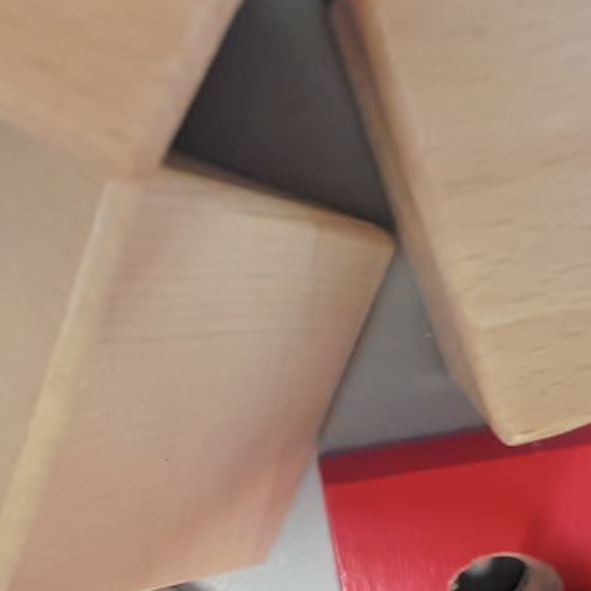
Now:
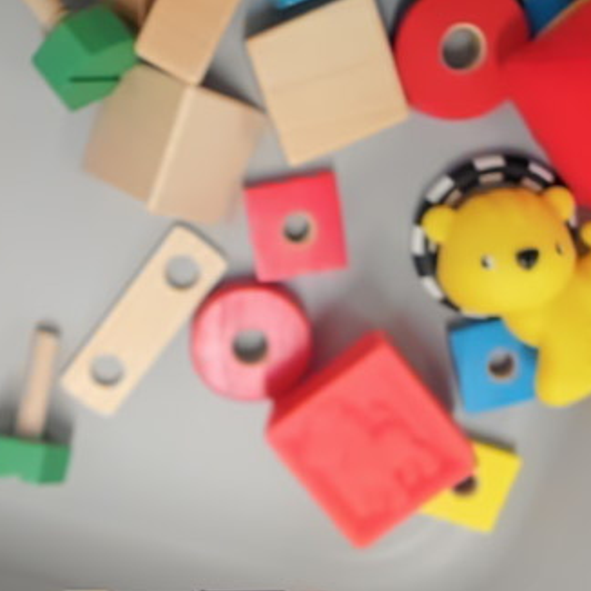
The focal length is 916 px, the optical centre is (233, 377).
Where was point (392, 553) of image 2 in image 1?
out of view
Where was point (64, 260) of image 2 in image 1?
out of view
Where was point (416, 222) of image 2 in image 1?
out of view
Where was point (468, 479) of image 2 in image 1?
out of view
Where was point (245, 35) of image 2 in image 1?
out of view
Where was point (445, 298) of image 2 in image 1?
out of view
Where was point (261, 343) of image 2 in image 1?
out of view
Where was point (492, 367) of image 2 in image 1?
out of view
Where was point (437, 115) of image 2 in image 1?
out of view
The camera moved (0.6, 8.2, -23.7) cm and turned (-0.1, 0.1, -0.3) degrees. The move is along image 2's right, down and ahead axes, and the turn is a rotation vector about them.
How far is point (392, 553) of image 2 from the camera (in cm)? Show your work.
In image 1: out of view, so can't triangulate
Estimated depth: about 39.7 cm
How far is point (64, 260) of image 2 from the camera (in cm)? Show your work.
In image 1: out of view, so can't triangulate
Estimated depth: about 35.6 cm
